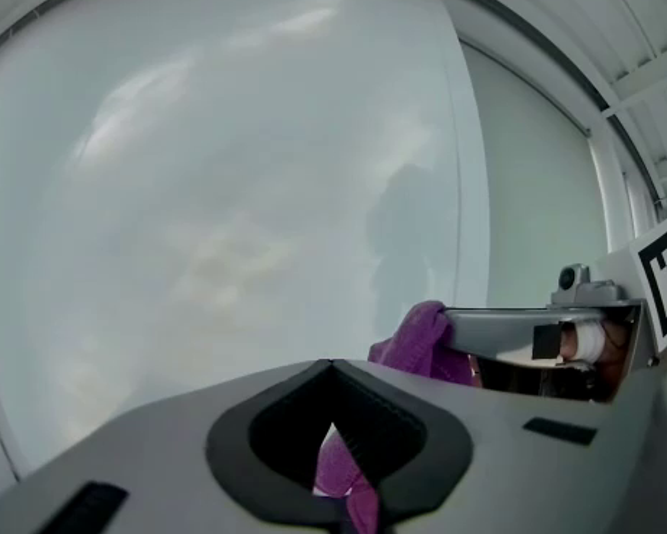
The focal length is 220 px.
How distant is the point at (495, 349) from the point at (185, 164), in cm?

Around 50.0cm.

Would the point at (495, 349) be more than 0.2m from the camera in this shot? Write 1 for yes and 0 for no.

0

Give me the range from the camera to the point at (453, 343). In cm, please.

Around 12.3cm.

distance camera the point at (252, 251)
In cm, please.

Around 34.9cm.

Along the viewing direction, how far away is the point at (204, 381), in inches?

Around 12.8in.

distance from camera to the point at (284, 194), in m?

Around 0.361m.

